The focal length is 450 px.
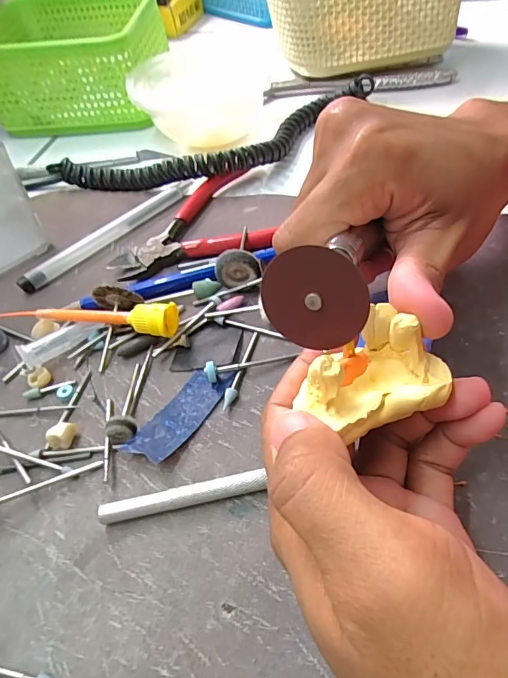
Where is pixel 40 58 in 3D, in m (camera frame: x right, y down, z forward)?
(-0.146, -0.200, 0.374)

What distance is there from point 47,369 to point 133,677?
0.144m

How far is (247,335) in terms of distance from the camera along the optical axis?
237 millimetres

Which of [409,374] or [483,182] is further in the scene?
[483,182]

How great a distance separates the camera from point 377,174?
0.512ft

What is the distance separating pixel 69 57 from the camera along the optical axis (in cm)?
37.1

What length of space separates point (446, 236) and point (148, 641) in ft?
0.587

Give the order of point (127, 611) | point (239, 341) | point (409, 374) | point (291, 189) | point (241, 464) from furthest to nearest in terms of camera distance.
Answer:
point (291, 189) > point (239, 341) > point (241, 464) > point (127, 611) > point (409, 374)

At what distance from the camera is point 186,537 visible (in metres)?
0.174

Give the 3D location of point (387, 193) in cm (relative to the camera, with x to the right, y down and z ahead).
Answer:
(5.0, -5.2, 15.9)

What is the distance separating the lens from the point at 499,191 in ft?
0.611

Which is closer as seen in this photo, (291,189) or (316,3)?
(291,189)

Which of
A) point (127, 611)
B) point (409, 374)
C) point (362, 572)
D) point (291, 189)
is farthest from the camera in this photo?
point (291, 189)

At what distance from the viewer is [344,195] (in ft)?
0.528

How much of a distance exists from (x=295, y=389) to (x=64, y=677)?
120 millimetres

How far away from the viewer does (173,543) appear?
0.570 feet

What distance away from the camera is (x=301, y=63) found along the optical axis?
15.62 inches

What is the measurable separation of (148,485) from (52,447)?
47mm

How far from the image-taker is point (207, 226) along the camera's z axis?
0.998 ft

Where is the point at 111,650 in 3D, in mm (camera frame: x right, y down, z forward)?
(-45, 105, 154)

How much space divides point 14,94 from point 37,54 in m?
0.040

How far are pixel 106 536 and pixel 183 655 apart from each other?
0.178 feet

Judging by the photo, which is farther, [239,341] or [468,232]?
[239,341]
